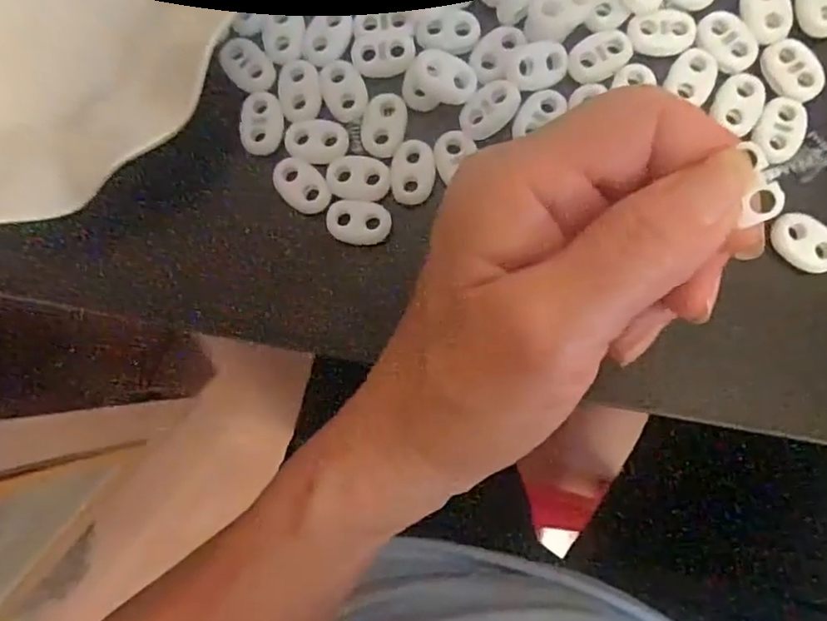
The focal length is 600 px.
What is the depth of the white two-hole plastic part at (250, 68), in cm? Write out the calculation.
Edges: (225, 42), (269, 89)
True size ≈ 2.3 cm
Size in pixels = √((269 − 225)² + (89 − 42)²) = 64 px
Distance from the camera = focal length × true size / size in pixels = 600 × 2.3 / 64 = 21.6 cm
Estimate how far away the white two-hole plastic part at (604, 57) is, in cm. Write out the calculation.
Edges: (568, 74), (630, 41)
True size ≈ 2.4 cm
Size in pixels = √((630 − 568)² + (74 − 41)²) = 70 px
Distance from the camera = focal length × true size / size in pixels = 600 × 2.4 / 70 = 20.6 cm
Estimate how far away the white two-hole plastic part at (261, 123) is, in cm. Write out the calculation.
Edges: (261, 91), (261, 155)
True size ≈ 2.3 cm
Size in pixels = 155 − 91 = 64 px
Distance from the camera = focal length × true size / size in pixels = 600 × 2.3 / 64 = 21.6 cm
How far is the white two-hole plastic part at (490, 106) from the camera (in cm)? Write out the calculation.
Edges: (465, 134), (514, 85)
True size ≈ 2.4 cm
Size in pixels = √((514 − 465)² + (134 − 85)²) = 69 px
Distance from the camera = focal length × true size / size in pixels = 600 × 2.4 / 69 = 20.9 cm
